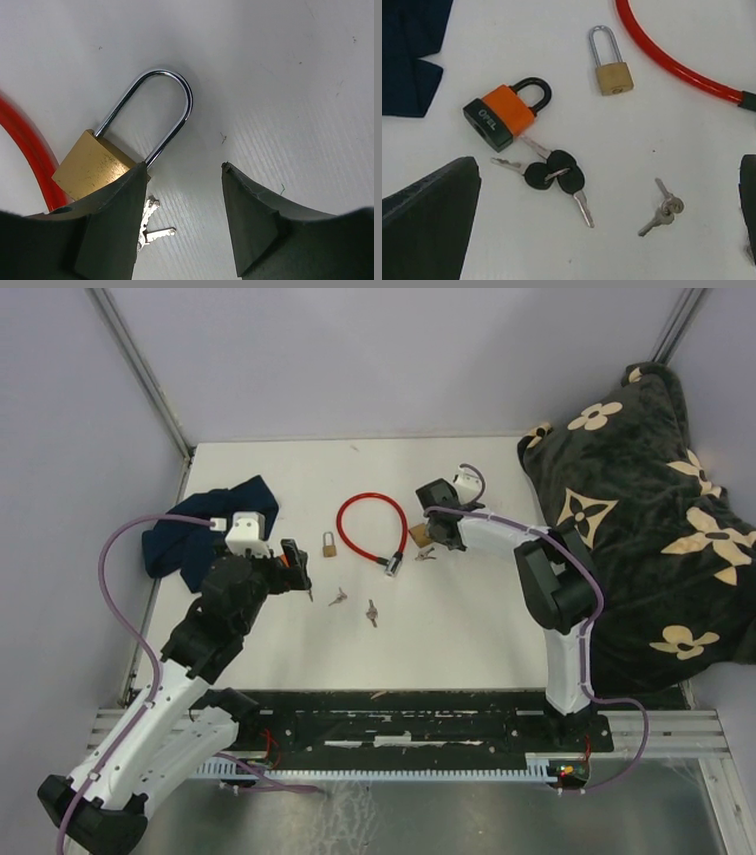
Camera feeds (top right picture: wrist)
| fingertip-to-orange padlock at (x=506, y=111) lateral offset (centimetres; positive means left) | +8.5 |
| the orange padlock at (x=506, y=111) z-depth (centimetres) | 36.8 |
